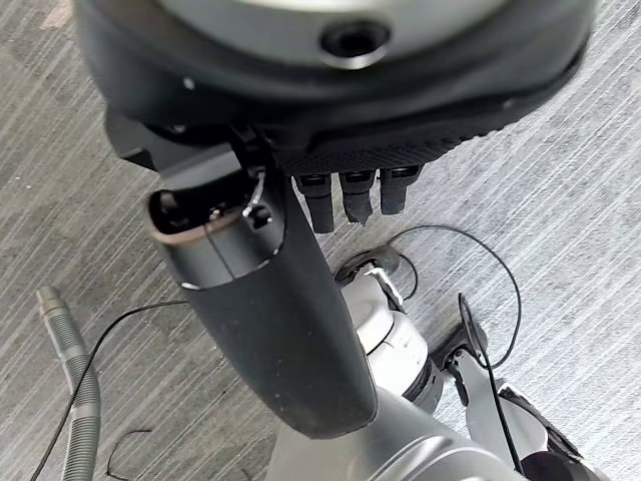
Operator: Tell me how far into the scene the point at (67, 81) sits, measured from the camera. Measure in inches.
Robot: approx. 23.8 in
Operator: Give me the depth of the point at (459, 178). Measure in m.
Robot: approx. 0.579 m
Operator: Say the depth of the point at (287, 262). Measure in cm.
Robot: approx. 6.7 cm
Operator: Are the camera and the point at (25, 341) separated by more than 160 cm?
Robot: nope
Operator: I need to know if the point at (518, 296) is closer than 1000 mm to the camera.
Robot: yep
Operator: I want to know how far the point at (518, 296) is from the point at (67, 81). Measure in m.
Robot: approx. 0.988 m
